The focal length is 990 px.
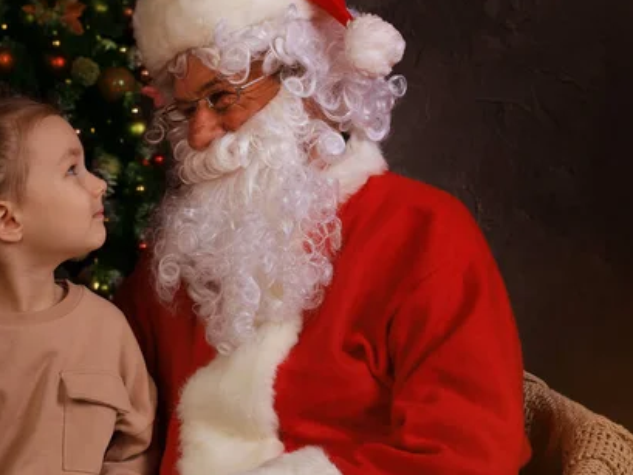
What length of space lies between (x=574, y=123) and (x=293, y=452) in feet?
5.61

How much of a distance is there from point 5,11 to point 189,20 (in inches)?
35.1

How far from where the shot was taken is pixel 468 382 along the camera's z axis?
1959 mm

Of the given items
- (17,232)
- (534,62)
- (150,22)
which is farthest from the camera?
(534,62)

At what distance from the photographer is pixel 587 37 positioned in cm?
319

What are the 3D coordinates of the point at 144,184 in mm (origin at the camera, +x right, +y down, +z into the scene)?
(-508, -156, 2896)

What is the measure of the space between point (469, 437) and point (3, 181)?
1.05 metres

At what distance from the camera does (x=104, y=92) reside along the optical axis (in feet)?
9.38

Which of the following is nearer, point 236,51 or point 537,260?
point 236,51

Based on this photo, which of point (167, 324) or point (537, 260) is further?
point (537, 260)

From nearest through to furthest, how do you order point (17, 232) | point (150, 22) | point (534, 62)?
point (17, 232) < point (150, 22) < point (534, 62)

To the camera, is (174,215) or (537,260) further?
(537,260)

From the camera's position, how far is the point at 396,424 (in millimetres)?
2000

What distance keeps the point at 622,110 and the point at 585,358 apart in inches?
31.8

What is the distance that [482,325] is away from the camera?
200 centimetres

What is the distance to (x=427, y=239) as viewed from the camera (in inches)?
82.9

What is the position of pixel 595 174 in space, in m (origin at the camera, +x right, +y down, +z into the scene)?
(0.89, -0.20, 3.21)

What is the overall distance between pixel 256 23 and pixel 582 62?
1.37 metres

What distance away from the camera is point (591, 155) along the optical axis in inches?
126

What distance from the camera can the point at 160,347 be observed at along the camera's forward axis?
2342 mm

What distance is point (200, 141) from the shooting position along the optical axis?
2.22m

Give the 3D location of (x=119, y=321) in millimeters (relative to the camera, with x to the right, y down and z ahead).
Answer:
(-430, 183, 2141)

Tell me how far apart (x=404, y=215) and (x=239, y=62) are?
501 mm
